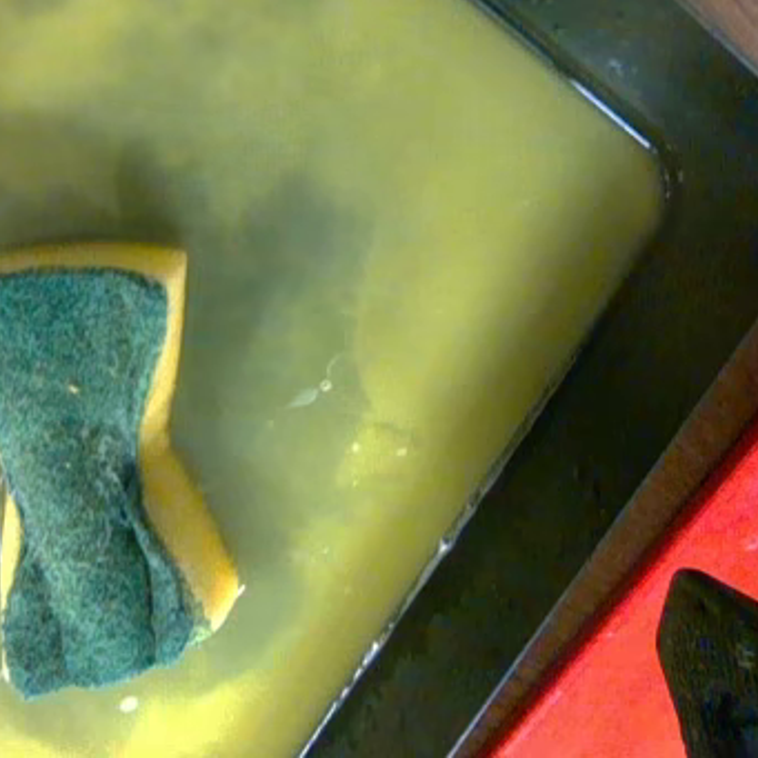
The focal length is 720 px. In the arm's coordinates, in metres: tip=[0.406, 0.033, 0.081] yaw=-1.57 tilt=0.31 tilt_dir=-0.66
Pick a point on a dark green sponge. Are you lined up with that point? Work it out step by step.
Dark green sponge: pixel (45, 336)
Going straight down, the gripper lands at: (240, 419)
Gap right in the picture ≈ -0.040 m
Gap up in the picture ≈ 0.027 m
Picture right, in the arm's axes = (cos(yaw), sin(yaw)) = (cos(-1.57), sin(-1.57)) = (0.001, -1.000)
Picture up, in the arm's axes = (-sin(yaw), cos(yaw)) = (1.000, 0.001)
Move = gap right × picture right + gap up × picture up = -0.040 × (0.001, -1.000) + 0.027 × (1.000, 0.001) = (0.027, 0.040) m
Target = tip + move = (0.406, 0.033) + (0.027, 0.040) = (0.433, 0.073) m
Distance to move = √(0.027² + 0.040²) = 0.048 m
Lined up (within 0.02 m)? 0.048 ≥ 0.02, so no
